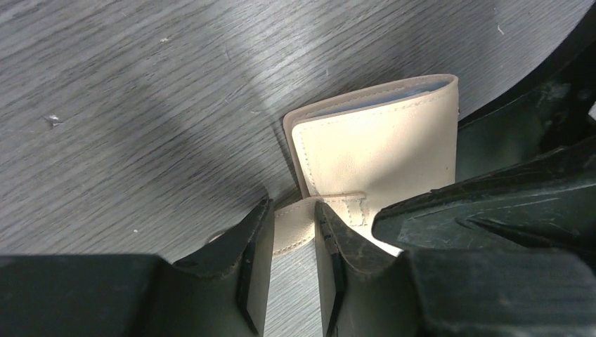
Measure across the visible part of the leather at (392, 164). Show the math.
Real span ~ 7.7 cm
Edges: (295, 165), (455, 164)
Span in the image = sqrt((455 - 295)**2 + (165 - 164)**2) = 160 px
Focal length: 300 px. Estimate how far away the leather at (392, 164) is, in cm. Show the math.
Distance from the camera = focal length * real span / span in the image = 300 * 7.7 / 160 = 14.4 cm
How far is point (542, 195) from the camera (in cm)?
9.7
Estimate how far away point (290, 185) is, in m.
0.152
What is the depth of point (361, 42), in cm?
13.5
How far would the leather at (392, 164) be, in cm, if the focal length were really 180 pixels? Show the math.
Distance from the camera = focal length * real span / span in the image = 180 * 7.7 / 160 = 8.7 cm
